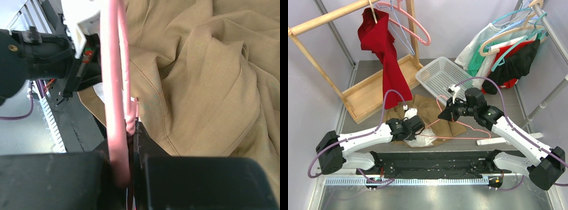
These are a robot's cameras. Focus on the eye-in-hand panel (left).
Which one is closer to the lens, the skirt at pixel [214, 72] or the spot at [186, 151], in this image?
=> skirt at pixel [214, 72]
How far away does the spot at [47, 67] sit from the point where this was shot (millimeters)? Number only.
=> 221
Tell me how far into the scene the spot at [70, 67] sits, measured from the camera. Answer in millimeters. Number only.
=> 230
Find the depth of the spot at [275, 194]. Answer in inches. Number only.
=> 9.5
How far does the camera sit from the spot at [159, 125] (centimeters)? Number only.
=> 27.5
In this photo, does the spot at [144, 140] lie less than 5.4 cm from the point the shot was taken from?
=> No.
